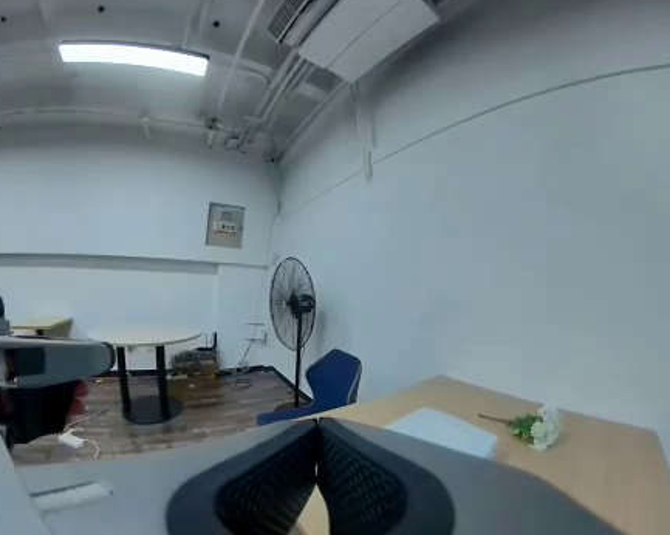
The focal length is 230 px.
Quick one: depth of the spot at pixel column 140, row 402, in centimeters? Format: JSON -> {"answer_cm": 153.3}
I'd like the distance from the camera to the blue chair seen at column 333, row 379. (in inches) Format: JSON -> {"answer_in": 45.5}
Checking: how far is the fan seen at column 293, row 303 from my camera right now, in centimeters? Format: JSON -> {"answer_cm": 192.4}
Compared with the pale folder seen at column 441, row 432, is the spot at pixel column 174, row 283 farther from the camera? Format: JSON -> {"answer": true}
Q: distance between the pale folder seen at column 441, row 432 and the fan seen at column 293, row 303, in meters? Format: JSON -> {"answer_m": 1.585}
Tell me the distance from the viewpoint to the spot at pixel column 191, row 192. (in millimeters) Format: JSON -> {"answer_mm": 2634}
